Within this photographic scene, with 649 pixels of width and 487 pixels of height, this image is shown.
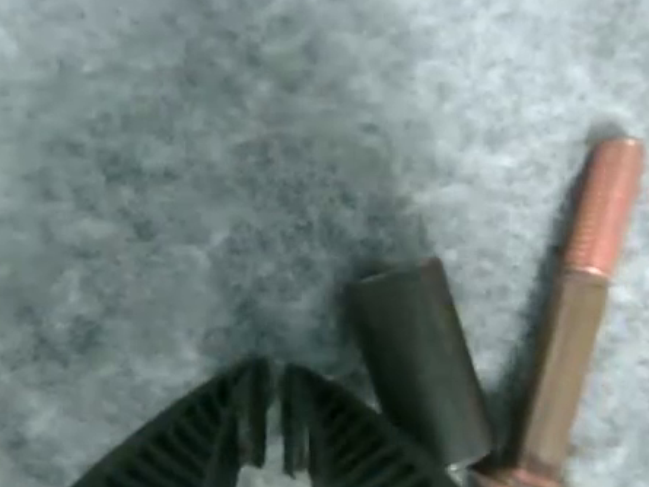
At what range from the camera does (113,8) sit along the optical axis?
0.121 metres

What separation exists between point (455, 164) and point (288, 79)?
0.117ft

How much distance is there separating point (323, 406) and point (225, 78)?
62 mm

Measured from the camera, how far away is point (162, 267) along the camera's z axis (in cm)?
11.9

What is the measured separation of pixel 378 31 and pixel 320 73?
14 mm

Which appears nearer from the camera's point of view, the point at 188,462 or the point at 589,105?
the point at 188,462

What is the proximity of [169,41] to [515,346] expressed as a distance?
86 mm

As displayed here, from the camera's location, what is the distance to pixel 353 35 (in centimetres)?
12.6

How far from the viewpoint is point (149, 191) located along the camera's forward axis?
0.392 ft

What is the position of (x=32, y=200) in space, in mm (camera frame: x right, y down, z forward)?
(-52, -8, 117)

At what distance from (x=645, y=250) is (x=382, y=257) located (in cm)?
5.2

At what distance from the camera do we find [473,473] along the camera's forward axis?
0.114 meters

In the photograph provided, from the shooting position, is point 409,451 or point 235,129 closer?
point 409,451

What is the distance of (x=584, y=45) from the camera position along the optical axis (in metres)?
0.131

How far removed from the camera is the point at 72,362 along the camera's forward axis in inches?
4.55

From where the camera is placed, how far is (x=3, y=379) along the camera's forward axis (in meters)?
0.114

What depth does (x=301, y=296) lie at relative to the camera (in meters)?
0.121

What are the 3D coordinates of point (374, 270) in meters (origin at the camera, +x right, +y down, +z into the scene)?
(0.009, 0.005, 0.123)

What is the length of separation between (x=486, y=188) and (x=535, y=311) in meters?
0.025

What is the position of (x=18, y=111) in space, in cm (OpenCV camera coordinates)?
(-5.5, -2.4, 11.8)

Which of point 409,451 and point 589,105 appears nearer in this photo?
point 409,451
